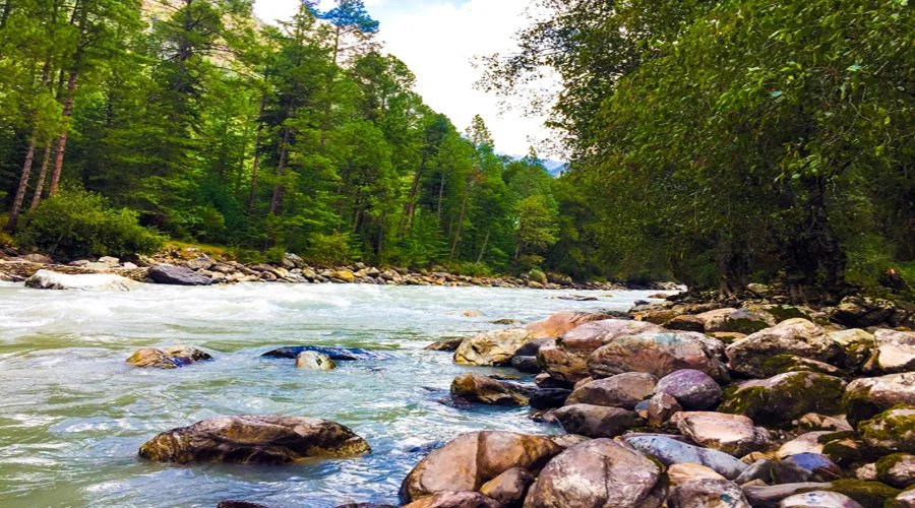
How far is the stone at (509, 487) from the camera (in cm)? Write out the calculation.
Endpoints: (527, 471), (501, 507)
Real size ≈ 30.8 cm
Apparent size = sqrt((527 - 501)^2 + (507 - 471)^2) = 44 px
Focal length ≈ 550 px
Distance from the camera = focal length * real size / apparent size = 550 * 30.8 / 44 = 385.0 cm
